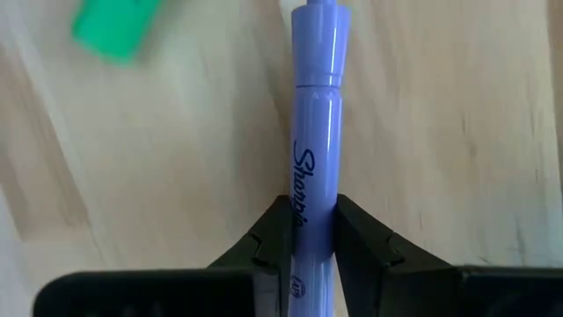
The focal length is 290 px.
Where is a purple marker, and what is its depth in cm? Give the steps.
Location: (314, 177)
Edges: (290, 158), (338, 158)
Apparent span = 338 - 290 = 48 px
Actual span: about 1.5 cm
Depth = focal length * actual span / apparent span = 290 * 1.5 / 48 = 9.1 cm
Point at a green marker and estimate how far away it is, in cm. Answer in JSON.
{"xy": [117, 27], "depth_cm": 9.2}
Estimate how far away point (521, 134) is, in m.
0.100
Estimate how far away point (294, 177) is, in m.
0.092
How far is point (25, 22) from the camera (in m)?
0.091
